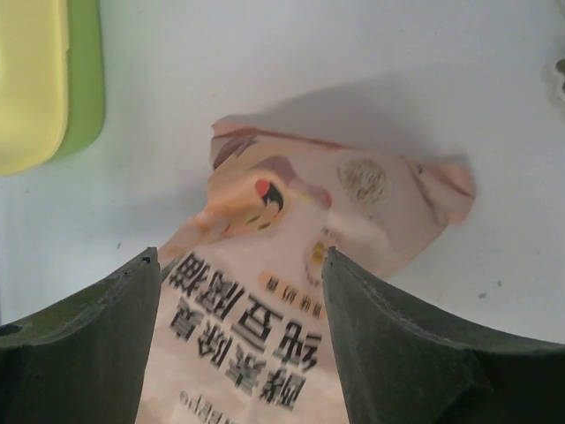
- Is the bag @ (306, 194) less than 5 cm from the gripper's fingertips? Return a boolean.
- False
